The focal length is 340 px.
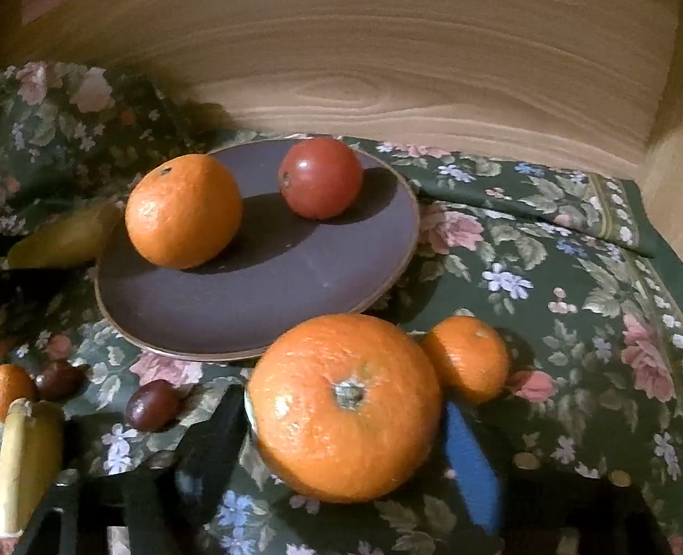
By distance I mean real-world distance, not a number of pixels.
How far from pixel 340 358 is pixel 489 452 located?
48mm

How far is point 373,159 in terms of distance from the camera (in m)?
0.230

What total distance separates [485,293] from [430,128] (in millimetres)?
171

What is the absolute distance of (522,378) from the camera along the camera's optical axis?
0.136 meters

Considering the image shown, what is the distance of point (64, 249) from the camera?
0.180 m

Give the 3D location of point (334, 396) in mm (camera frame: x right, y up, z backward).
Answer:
(-2, -31, -87)

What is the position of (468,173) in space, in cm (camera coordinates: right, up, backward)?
(9.7, 8.2, -24.3)

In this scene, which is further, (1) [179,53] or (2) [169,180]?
(1) [179,53]

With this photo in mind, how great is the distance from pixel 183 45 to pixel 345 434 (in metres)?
0.347

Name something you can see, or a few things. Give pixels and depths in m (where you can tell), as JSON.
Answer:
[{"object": "dark plate", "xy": [262, 295], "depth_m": 0.166}, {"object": "smaller orange", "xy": [468, 356], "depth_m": 0.114}, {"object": "flowered cloth", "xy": [573, 329], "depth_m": 0.152}, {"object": "big orange", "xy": [345, 406], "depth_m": 0.086}, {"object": "yellow jar", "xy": [26, 462]}, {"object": "red fruit", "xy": [320, 177], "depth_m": 0.178}]

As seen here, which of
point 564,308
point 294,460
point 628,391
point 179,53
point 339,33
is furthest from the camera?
point 179,53

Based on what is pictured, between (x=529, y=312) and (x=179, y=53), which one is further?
(x=179, y=53)

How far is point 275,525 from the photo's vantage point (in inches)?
3.76

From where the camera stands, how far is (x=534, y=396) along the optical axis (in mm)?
129

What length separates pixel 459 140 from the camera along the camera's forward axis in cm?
27.2

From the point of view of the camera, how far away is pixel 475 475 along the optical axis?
0.071 m

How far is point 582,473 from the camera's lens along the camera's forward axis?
0.324 ft

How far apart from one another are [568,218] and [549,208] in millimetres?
16
